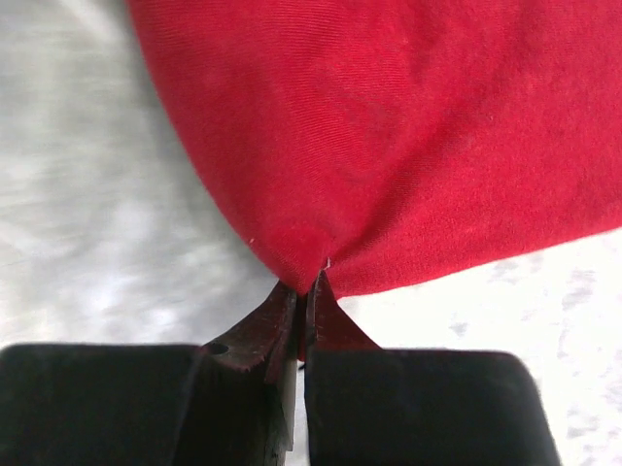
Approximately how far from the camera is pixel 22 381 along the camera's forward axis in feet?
0.106

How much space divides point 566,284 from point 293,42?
171 mm

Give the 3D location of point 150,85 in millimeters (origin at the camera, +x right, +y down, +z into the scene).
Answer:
(-53, -46, 120)

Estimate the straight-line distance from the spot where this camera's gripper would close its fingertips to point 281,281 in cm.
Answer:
2.0

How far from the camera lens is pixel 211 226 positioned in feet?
0.464

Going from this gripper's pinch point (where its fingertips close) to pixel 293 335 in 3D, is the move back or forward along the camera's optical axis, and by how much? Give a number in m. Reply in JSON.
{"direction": "back", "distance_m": 0.064}

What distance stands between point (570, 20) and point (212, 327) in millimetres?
179

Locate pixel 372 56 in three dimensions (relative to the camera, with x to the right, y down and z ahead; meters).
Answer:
(0.018, -0.060, 0.130)

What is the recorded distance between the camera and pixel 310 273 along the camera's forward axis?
13.8 cm

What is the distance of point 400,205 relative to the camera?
150mm

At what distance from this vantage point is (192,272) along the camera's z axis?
5.78 inches

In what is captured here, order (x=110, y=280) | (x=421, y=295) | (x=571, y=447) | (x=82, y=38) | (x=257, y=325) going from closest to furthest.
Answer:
(x=257, y=325)
(x=82, y=38)
(x=110, y=280)
(x=421, y=295)
(x=571, y=447)

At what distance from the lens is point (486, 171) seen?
15.3 cm

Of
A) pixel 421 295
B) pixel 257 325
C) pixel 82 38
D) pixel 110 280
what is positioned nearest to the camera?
pixel 257 325

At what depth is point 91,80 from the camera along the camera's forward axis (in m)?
0.116

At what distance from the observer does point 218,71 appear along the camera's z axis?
0.122 meters

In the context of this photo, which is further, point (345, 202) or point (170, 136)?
point (345, 202)

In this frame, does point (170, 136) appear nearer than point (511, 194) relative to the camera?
Yes

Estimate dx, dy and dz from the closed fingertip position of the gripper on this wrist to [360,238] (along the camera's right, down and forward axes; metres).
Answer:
(0.022, -0.016, 0.004)

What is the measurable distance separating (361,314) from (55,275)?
120 mm

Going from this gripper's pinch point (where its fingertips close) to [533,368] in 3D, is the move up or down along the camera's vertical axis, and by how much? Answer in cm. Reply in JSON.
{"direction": "down", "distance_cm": 5.7}

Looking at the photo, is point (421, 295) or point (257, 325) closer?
point (257, 325)

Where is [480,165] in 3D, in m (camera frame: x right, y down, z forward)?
(0.064, -0.026, 0.151)

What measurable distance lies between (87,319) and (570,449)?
291 millimetres

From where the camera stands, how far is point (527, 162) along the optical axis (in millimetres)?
155

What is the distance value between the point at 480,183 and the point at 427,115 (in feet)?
0.121

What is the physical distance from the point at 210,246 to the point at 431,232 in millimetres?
89
